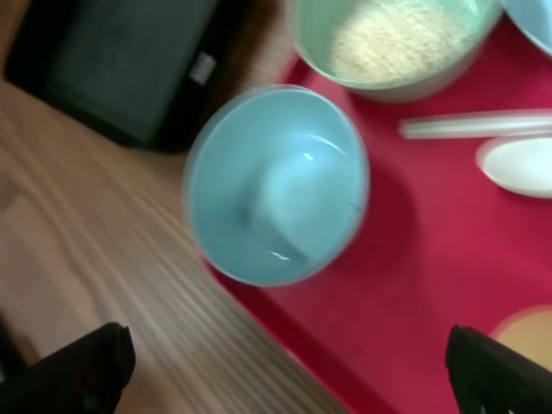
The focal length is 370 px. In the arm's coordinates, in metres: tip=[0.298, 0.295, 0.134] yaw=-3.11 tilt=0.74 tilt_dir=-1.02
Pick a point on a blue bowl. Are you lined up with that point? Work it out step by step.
Blue bowl: at (276, 184)
Where the gripper would land if lowered straight down: (389, 307)
Offset right in the picture ≈ -0.075 m
Offset up in the picture ≈ 0.083 m
Picture right, in the arm's axes = (cos(yaw), sin(yaw)) = (cos(-3.11), sin(-3.11)) = (-1.000, -0.032)
Picture up, in the arm's axes = (-sin(yaw), cos(yaw)) = (0.032, -1.000)
Move = offset right * picture right + offset up * picture up = -0.075 * (-1.000, -0.032) + 0.083 * (0.032, -1.000) = (0.078, -0.081) m
Goal = tip + move = (0.298, 0.295) + (0.078, -0.081) = (0.376, 0.214) m
Length of the move = sqrt(0.078^2 + (-0.081)^2) = 0.112 m
Lined up (within 0.02 m)? 0.112 >= 0.02, so no
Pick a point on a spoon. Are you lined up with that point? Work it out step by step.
Spoon: at (547, 165)
Where the gripper would land if lowered straight down: (389, 307)
Offset right in the picture ≈ 0.087 m
Offset up in the picture ≈ 0.076 m
Picture right, in the arm's axes = (cos(yaw), sin(yaw)) = (cos(-3.11), sin(-3.11)) = (-1.000, -0.032)
Picture up, in the arm's axes = (-sin(yaw), cos(yaw)) = (0.032, -1.000)
Move = offset right * picture right + offset up * picture up = 0.087 * (-1.000, -0.032) + 0.076 * (0.032, -1.000) = (-0.085, -0.079) m
Goal = tip + move = (0.298, 0.295) + (-0.085, -0.079) = (0.213, 0.216) m
Length of the move = sqrt((-0.085)^2 + (-0.079)^2) = 0.116 m
Lined up (within 0.02 m)? 0.116 >= 0.02, so no
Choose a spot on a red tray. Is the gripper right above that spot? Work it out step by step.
Red tray: at (458, 258)
Where the gripper would land if lowered straight down: (389, 307)
Offset right in the picture ≈ 0.041 m
Offset up in the picture ≈ 0.029 m
Picture right, in the arm's axes = (cos(yaw), sin(yaw)) = (cos(-3.11), sin(-3.11)) = (-1.000, -0.032)
Picture up, in the arm's axes = (-sin(yaw), cos(yaw)) = (0.032, -1.000)
Move = offset right * picture right + offset up * picture up = 0.041 * (-1.000, -0.032) + 0.029 * (0.032, -1.000) = (-0.040, -0.030) m
Goal = tip + move = (0.298, 0.295) + (-0.040, -0.030) = (0.258, 0.265) m
Length of the move = sqrt((-0.040)^2 + (-0.030)^2) = 0.050 m
Lined up (within 0.02 m)? 0.050 >= 0.02, so no
